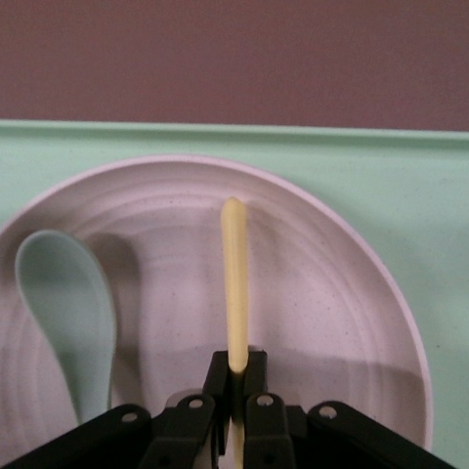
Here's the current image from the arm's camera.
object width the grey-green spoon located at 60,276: 3.2 cm
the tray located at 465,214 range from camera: 16.3 cm
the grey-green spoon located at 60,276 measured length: 7.1 cm
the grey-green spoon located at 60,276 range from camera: 15.4 cm
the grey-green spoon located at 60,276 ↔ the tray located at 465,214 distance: 17.3 cm
